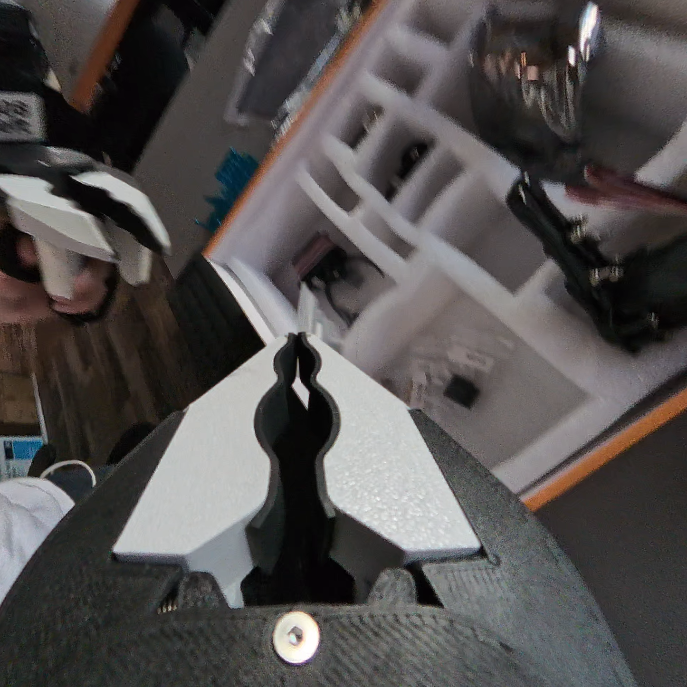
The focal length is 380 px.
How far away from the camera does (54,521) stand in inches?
11.92

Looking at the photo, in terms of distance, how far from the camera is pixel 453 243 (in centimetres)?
29.7

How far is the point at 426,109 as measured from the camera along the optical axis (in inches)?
11.44

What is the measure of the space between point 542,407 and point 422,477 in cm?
21.9

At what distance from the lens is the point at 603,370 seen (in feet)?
0.668

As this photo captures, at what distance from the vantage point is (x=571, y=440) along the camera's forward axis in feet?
0.663

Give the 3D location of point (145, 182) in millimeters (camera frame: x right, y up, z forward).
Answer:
(-350, 278, 658)

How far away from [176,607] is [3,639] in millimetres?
23

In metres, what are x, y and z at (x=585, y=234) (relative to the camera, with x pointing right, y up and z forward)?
(0.109, 0.048, 0.194)

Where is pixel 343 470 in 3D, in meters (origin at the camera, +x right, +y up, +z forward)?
(-0.001, -0.027, 0.078)

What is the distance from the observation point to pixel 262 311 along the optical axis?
0.342 m

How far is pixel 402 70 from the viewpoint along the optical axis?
323mm

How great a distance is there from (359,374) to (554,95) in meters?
0.222

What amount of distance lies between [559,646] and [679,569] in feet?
0.795

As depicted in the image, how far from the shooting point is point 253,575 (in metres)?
0.351

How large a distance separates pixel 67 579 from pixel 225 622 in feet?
0.093

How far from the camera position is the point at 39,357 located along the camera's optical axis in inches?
104.02

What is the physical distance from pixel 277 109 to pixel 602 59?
370 millimetres
